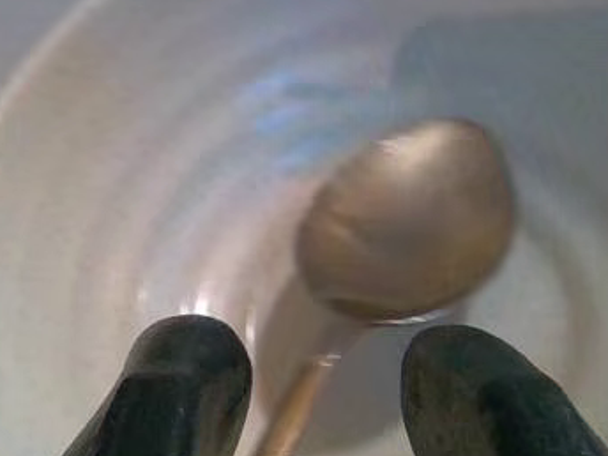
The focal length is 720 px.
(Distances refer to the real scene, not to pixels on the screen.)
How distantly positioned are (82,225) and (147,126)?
0.086ft

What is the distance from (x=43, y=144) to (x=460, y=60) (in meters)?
0.091

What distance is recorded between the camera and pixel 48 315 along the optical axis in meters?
0.145

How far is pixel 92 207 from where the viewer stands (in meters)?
0.155

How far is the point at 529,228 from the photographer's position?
0.156 metres

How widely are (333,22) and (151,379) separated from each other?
0.357ft

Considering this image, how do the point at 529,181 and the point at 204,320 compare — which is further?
the point at 529,181

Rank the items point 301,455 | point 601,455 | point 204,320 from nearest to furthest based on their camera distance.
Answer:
point 601,455, point 204,320, point 301,455

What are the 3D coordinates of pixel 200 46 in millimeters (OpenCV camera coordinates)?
(-23, -40, 161)

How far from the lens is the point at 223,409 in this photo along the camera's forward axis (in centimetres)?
8.5

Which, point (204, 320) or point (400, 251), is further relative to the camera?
point (400, 251)

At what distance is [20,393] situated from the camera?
13.2 cm

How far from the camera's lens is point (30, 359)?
0.138 metres

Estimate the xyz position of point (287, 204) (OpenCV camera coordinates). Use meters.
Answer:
(-0.004, -0.005, 0.166)

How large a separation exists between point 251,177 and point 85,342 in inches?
2.06

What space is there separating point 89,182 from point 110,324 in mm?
31

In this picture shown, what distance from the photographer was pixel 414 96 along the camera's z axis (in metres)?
0.165

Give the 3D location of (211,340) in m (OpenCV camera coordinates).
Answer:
(-0.012, 0.015, 0.093)

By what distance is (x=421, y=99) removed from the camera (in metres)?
0.165

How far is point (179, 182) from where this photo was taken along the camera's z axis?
0.533 ft

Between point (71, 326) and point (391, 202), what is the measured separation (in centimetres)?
7.1

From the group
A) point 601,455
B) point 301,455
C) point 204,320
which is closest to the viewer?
point 601,455

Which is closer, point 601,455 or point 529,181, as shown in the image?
point 601,455
